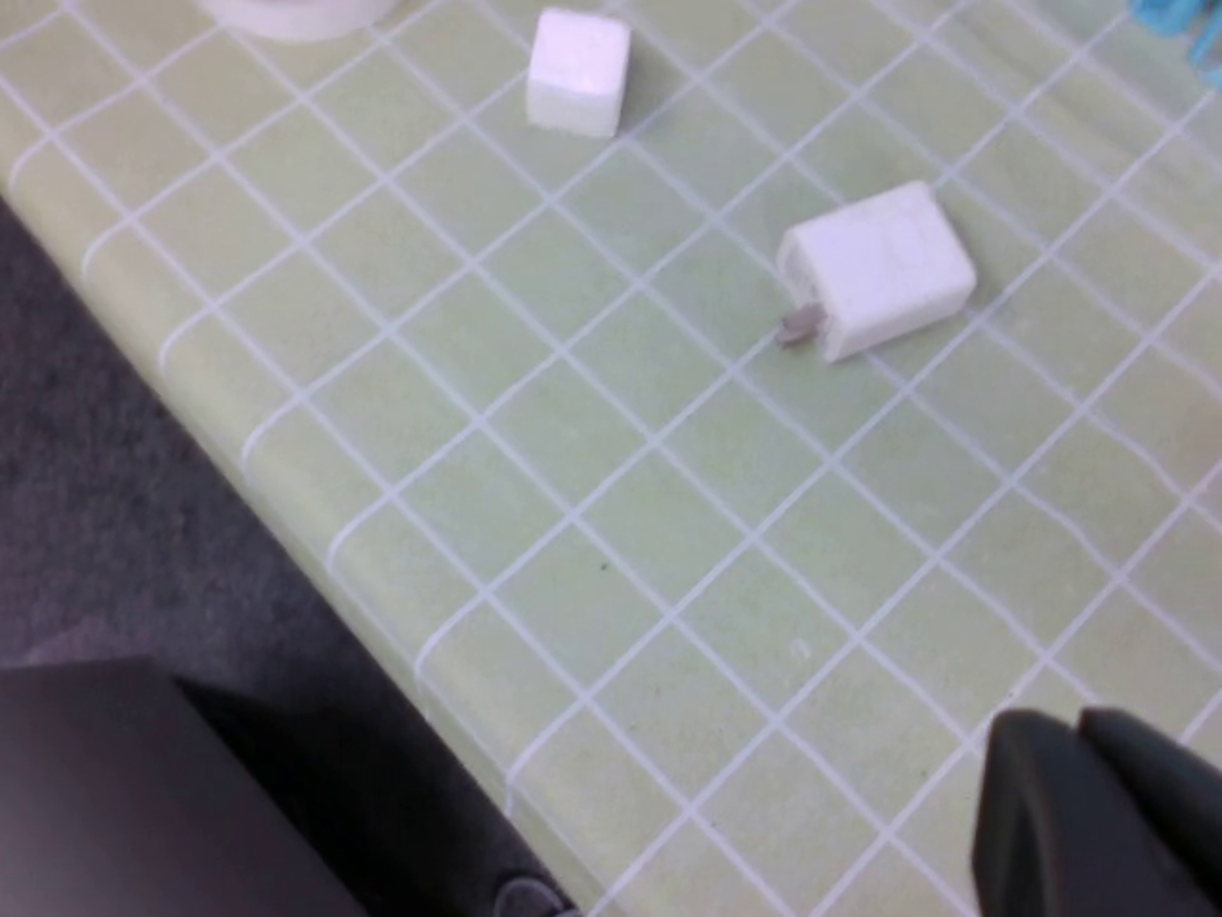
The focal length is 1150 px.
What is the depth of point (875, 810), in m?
0.360
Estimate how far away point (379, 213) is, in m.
0.426
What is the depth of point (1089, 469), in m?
0.403
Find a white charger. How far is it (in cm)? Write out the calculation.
Location: (875, 268)
Edge pixels: (796, 301), (957, 237)
Span in the image = √((957 - 796)² + (301 - 237)²) = 173 px
Actual span ≈ 5.8 cm
Distance = focal length · actual span / span in the image = 1150 · 5.8 / 173 = 38.6 cm
